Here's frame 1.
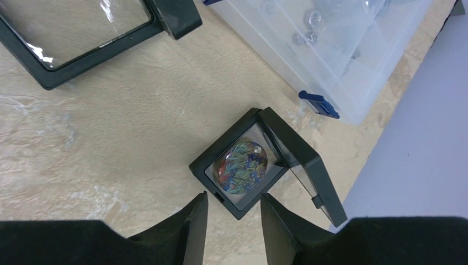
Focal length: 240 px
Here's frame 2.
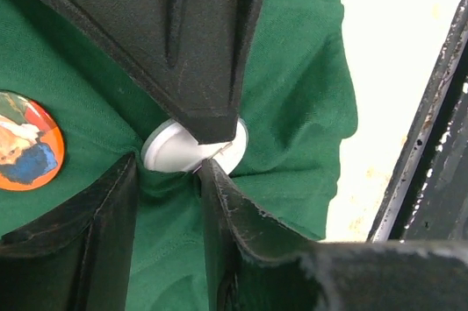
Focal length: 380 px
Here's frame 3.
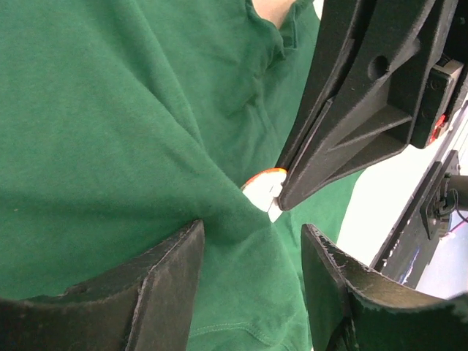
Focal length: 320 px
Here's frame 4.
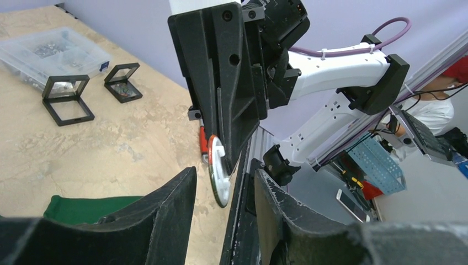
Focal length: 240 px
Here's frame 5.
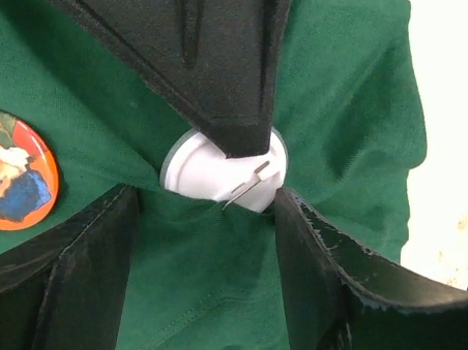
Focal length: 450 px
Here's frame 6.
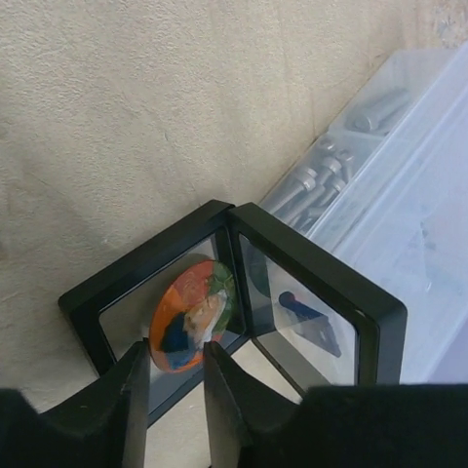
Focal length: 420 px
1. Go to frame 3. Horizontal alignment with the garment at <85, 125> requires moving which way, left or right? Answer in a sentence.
For alignment with the garment at <85, 125>, the direction of travel is left.
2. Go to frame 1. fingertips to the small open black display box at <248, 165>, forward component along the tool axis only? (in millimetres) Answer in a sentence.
The forward distance from the fingertips along the tool axis to the small open black display box at <248, 165> is 38 millimeters.
